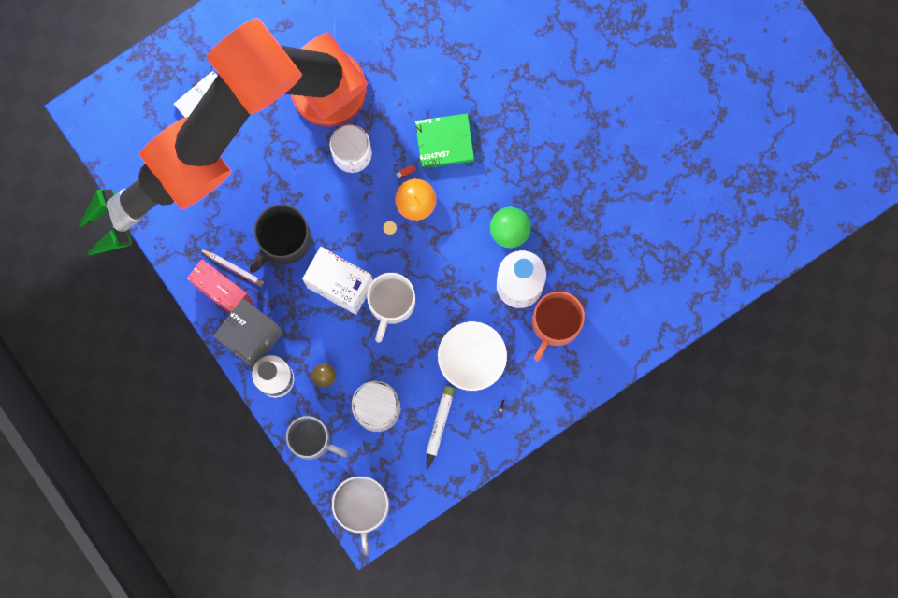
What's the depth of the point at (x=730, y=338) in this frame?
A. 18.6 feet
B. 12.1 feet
A. 18.6 feet
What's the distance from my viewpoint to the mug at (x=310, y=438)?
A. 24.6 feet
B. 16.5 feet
B. 16.5 feet
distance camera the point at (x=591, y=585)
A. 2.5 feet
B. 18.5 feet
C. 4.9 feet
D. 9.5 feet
B. 18.5 feet
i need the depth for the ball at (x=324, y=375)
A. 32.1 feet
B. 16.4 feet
B. 16.4 feet
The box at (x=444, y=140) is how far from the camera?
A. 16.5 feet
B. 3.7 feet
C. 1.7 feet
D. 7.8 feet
A. 16.5 feet
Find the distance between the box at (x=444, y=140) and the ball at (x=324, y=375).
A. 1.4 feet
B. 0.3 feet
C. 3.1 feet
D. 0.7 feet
A. 1.4 feet
